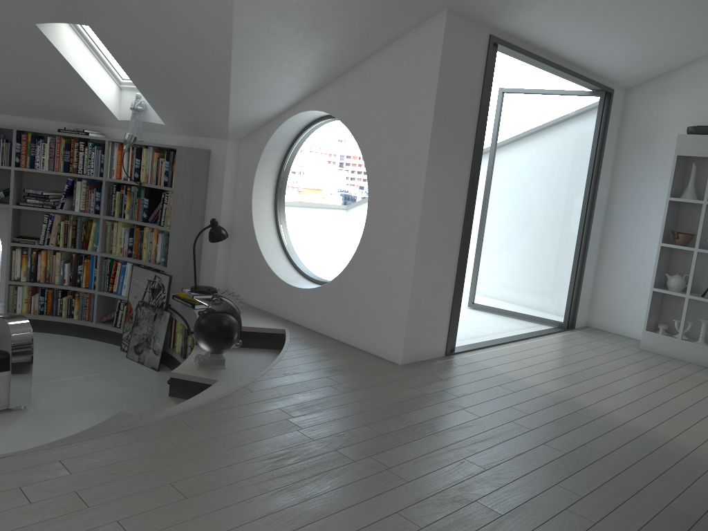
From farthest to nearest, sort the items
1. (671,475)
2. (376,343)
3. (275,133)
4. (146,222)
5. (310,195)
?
(310,195) > (146,222) > (275,133) > (376,343) > (671,475)

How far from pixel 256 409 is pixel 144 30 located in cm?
295

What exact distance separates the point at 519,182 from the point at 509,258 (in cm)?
344

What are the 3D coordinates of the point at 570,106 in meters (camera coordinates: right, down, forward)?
(13.21, -8.58, 37.48)

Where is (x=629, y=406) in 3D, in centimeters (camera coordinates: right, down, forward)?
(181, 105, 402)

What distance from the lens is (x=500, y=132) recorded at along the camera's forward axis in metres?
38.2

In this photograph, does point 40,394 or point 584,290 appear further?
point 584,290

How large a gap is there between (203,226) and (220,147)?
0.79 meters

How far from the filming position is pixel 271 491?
246cm

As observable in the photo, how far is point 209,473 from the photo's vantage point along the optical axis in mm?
2546

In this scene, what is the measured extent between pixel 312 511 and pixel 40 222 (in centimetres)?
533

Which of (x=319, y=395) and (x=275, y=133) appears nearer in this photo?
(x=319, y=395)

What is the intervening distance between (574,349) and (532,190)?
22769 millimetres

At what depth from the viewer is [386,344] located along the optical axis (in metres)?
4.43

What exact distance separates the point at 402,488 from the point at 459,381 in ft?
5.28

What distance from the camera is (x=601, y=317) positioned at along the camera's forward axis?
6.37 meters

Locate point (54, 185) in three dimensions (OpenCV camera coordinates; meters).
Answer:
(-3.14, -0.64, 6.43)

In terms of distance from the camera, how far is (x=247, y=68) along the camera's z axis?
4.39 metres

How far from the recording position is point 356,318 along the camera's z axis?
4649mm

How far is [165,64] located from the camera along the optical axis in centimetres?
487

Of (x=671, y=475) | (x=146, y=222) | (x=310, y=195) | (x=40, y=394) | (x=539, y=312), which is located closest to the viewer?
(x=671, y=475)

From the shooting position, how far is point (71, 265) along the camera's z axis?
20.6ft

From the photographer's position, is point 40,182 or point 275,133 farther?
point 40,182
